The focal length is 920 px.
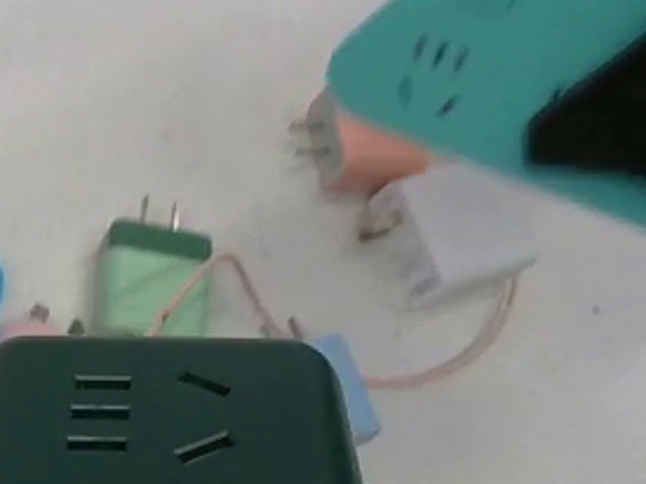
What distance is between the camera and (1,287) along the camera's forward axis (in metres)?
0.324

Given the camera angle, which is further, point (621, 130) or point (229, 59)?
point (229, 59)

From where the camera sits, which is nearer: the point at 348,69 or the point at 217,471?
the point at 217,471

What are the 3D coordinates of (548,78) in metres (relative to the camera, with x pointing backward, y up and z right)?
(-0.258, 0.042, 0.059)

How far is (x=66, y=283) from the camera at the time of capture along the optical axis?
0.353m

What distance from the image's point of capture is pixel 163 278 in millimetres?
343

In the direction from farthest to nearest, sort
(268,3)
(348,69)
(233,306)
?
(268,3)
(233,306)
(348,69)

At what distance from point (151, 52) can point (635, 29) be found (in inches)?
8.88

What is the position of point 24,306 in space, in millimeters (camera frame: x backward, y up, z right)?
(-342, -25, -115)

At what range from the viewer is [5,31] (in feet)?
1.253

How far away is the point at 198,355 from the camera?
0.129 m

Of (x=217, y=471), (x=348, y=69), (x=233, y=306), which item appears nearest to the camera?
(x=217, y=471)

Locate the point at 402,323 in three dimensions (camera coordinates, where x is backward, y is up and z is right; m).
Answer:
(-0.412, -0.037, 0.035)

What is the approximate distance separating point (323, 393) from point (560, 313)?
1.137ft

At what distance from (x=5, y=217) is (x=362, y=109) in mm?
152

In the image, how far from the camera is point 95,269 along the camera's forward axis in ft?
1.180

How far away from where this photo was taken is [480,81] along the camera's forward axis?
0.879 ft

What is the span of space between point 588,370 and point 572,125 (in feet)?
0.705

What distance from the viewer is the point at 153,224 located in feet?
1.153

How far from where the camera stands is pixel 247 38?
17.06 inches

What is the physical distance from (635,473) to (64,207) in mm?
288

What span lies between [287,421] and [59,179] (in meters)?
0.273
